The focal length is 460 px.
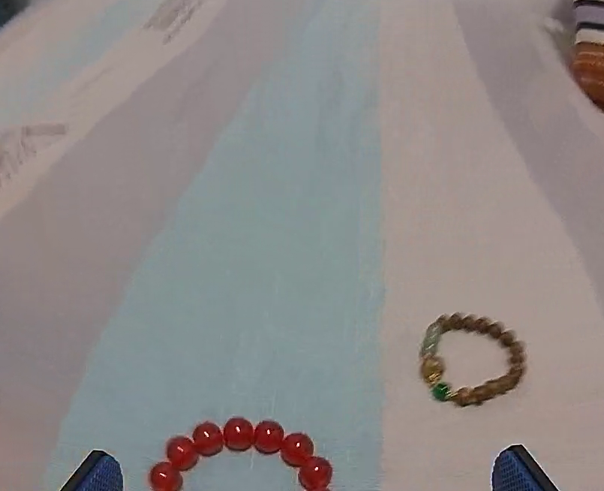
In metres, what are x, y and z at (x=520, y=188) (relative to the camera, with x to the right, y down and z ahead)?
(0.189, -0.056, 0.371)

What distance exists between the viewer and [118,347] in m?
0.221

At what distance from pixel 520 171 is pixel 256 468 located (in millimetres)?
358

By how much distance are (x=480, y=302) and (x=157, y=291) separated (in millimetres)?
187

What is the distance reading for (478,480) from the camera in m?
0.170

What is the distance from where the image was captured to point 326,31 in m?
0.696

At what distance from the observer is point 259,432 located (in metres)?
0.182

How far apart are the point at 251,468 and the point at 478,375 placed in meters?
0.120

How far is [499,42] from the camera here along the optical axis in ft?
2.400

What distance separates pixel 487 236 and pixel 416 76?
1.111 feet

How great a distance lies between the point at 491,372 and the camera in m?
0.215

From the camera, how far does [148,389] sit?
0.202 metres

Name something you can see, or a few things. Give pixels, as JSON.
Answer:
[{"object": "brown bead bracelet", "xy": [471, 360]}]

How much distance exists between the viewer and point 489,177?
38.1cm

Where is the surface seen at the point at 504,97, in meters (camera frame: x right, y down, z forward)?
(0.265, -0.206, 0.555)

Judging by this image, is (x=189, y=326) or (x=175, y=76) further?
(x=175, y=76)

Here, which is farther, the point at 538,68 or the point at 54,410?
the point at 538,68

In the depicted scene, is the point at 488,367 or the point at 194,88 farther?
the point at 194,88
